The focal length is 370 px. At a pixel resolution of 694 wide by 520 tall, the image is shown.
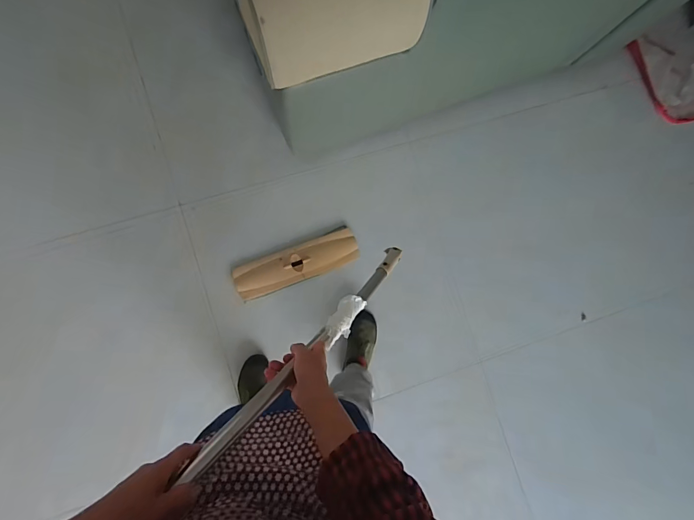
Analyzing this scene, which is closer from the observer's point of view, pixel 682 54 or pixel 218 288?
pixel 218 288

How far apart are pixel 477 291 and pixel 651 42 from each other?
117.9cm

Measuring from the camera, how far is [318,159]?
125.3 centimetres

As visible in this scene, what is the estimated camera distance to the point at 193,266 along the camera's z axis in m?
1.19

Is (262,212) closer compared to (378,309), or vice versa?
(262,212)

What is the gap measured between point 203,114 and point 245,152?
0.590ft

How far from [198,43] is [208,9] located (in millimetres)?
117

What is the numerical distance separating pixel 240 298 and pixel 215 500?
2.311ft

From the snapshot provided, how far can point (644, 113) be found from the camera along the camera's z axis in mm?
1412

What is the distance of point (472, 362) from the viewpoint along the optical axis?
1.29 metres

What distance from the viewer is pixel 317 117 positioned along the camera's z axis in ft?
3.96

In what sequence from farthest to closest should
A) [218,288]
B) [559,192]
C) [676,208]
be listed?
[676,208], [559,192], [218,288]

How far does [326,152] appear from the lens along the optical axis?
126.0 cm

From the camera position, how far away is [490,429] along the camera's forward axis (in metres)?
1.26

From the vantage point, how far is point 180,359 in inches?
48.68

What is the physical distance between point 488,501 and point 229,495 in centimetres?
105.1

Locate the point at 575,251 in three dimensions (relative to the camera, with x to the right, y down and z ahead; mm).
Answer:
(816, -30, 1330)

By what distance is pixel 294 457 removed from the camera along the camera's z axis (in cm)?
63.9

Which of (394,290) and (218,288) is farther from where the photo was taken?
(394,290)

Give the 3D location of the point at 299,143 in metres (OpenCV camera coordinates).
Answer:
(-0.154, -0.380, 1.220)

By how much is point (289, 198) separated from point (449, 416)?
916 millimetres

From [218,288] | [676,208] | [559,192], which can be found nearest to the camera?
[218,288]

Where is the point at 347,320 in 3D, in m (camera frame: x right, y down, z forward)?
(0.000, 0.106, 0.656)
